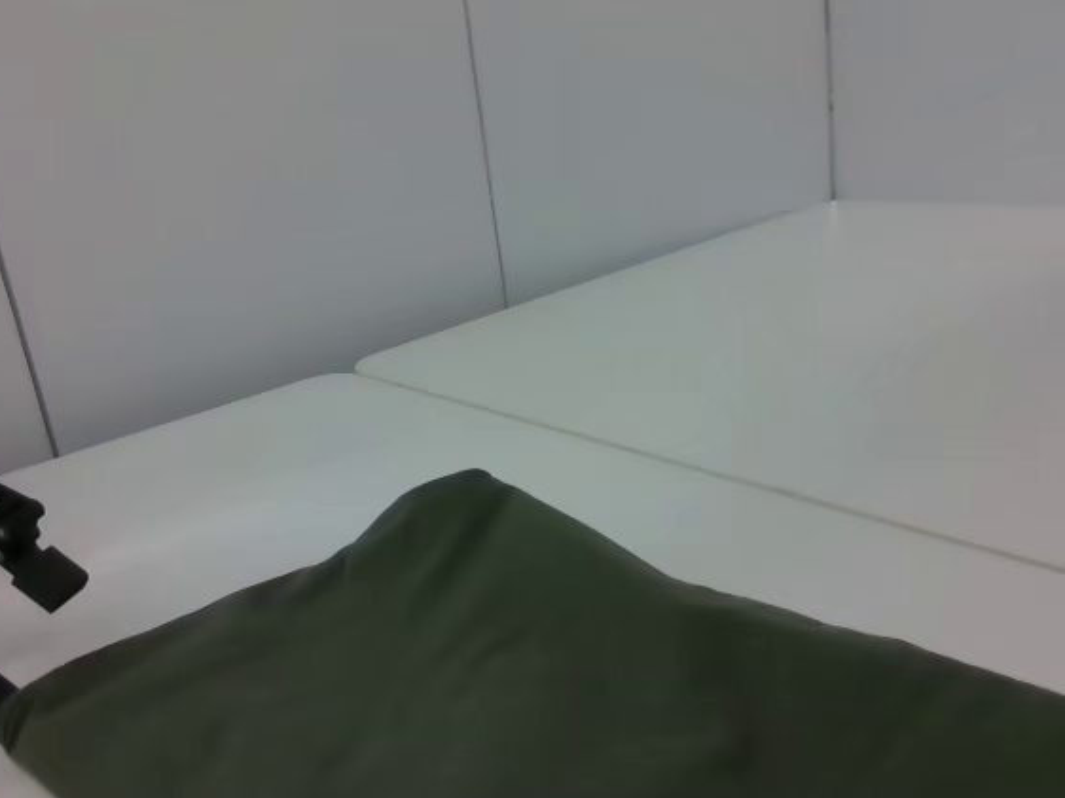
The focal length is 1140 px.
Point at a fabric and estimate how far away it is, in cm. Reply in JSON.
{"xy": [482, 677], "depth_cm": 41.4}
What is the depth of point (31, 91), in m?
0.757
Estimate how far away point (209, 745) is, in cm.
39.6
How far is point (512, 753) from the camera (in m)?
0.371
